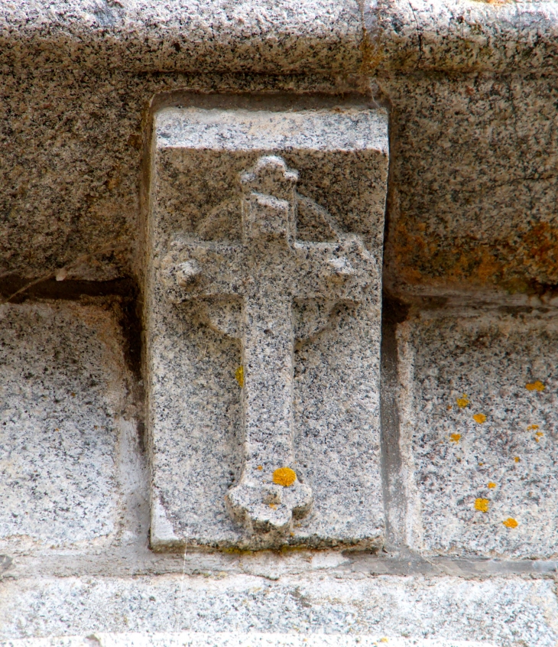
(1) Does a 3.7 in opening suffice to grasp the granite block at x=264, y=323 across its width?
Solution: no
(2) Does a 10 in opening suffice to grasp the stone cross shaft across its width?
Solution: yes
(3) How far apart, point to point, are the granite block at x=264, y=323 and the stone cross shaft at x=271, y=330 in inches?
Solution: 0.3
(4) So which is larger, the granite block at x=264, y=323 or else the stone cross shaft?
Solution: granite block
